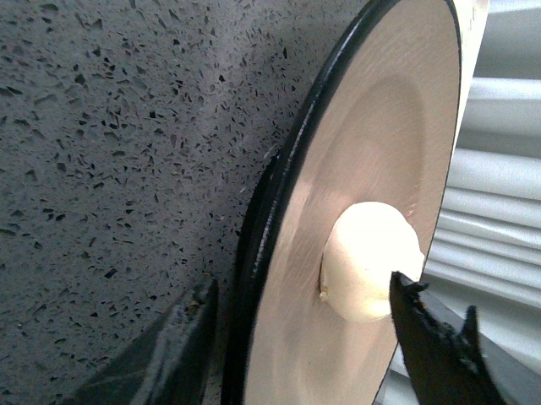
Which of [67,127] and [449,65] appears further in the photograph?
[449,65]

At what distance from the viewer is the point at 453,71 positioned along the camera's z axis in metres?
0.170

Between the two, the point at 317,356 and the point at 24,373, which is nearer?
the point at 24,373

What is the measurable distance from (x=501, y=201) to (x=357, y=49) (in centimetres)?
53.4

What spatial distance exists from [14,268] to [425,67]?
0.545ft

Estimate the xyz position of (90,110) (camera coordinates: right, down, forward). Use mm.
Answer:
(-43, -23, 79)

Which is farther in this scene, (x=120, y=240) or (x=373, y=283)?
(x=373, y=283)

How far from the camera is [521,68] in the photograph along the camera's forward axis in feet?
1.683

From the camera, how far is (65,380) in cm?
8.8

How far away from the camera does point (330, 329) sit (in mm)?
184

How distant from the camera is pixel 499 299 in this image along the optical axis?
51.6cm

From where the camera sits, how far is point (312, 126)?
0.220ft

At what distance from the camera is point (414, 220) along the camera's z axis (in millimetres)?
231

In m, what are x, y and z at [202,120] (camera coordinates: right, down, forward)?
(-0.022, -0.028, 0.108)

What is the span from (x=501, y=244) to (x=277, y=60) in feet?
1.692

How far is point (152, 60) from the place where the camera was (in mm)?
89

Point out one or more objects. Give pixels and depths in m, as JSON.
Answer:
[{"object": "bun", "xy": [368, 257], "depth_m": 0.138}]

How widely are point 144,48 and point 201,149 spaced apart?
0.112 feet
